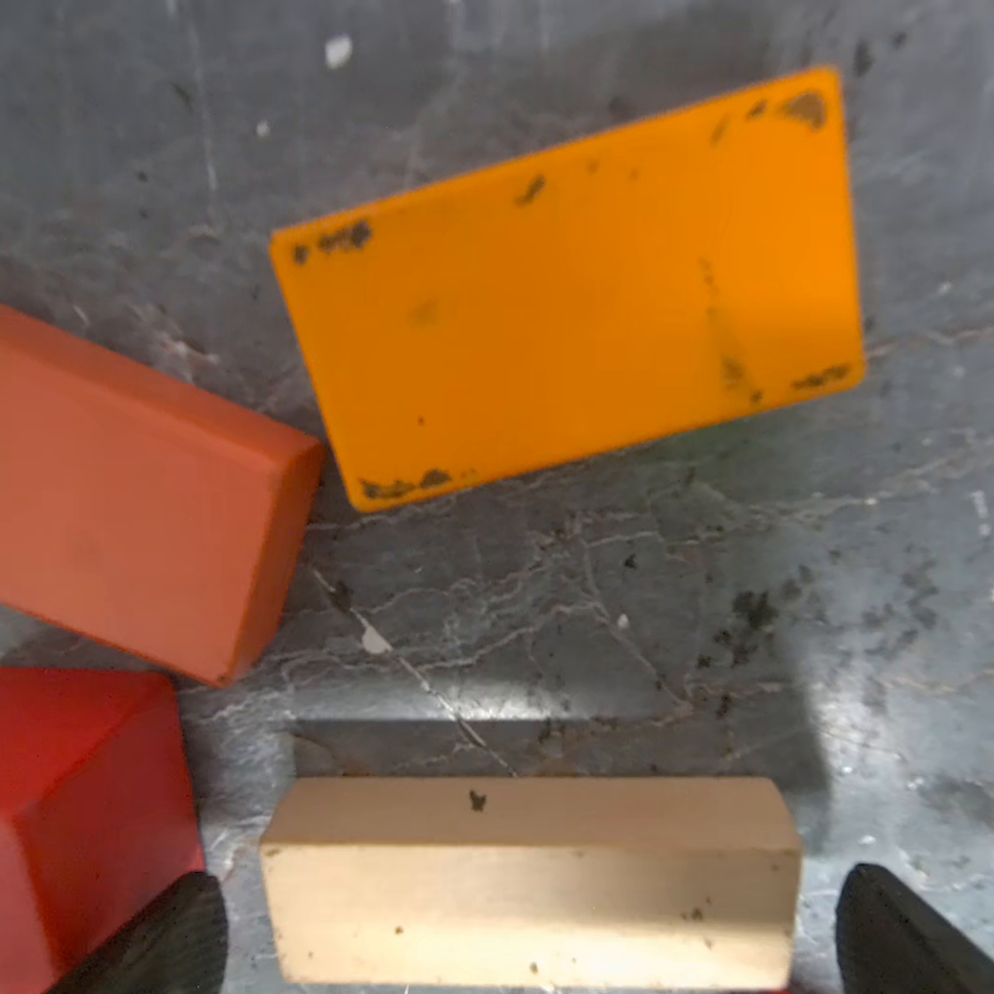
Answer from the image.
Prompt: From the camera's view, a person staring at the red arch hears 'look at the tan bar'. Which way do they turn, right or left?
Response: right

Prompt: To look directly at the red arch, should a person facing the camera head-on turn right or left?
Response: right

